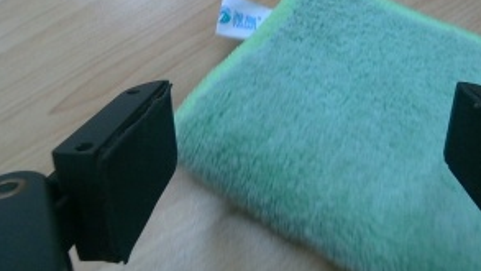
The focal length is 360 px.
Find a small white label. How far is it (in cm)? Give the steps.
Position in the image: (243, 13)
Edge pixels: (218, 13), (260, 24)
Size in the image = sqrt((260 - 218)^2 + (24 - 13)^2) = 43 px
Real size ≈ 2.0 cm
Distance from the camera = focal length * real size / size in the image = 360 * 2.0 / 43 = 16.7 cm
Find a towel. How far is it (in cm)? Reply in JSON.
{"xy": [314, 119], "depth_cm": 15.5}
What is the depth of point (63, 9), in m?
0.19
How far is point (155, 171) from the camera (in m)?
0.09
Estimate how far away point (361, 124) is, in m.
0.15
